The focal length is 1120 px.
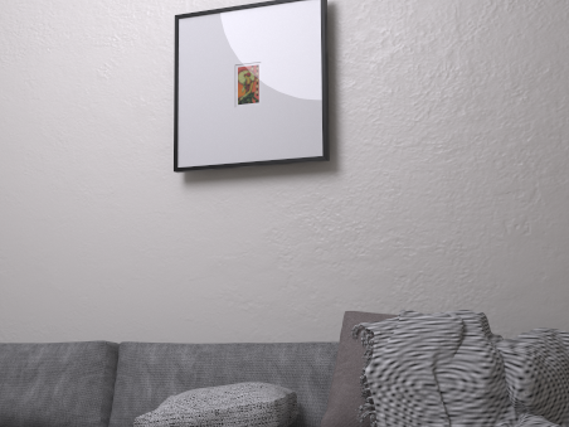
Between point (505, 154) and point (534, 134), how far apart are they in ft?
0.35

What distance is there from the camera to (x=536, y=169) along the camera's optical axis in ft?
11.6

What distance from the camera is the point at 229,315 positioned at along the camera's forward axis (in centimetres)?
386

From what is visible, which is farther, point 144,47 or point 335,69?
point 144,47

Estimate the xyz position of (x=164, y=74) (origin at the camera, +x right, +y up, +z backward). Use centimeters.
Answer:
(-44, 51, -407)

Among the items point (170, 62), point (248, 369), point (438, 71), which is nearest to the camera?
point (248, 369)

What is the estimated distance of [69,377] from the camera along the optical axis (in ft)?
12.0

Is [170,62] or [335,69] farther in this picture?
[170,62]

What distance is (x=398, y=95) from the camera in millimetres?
3721

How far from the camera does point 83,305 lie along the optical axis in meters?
4.10

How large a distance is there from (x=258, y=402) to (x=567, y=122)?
1336 millimetres

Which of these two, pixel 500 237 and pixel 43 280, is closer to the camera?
pixel 500 237

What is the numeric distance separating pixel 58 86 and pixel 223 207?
0.87m

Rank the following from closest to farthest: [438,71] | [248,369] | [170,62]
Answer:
[248,369] < [438,71] < [170,62]

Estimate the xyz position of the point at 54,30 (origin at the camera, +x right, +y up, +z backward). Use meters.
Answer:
(-0.90, 0.71, -4.29)

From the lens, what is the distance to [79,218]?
4.14 m

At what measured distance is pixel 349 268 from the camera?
3719 millimetres

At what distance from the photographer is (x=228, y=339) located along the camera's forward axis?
3.86 metres

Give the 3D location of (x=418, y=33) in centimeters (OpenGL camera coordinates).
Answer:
(44, 60, -372)

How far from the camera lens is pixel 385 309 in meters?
3.66

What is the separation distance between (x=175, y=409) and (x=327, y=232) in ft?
3.28

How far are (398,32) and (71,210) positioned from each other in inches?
54.6

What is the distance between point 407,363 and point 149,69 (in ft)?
5.31
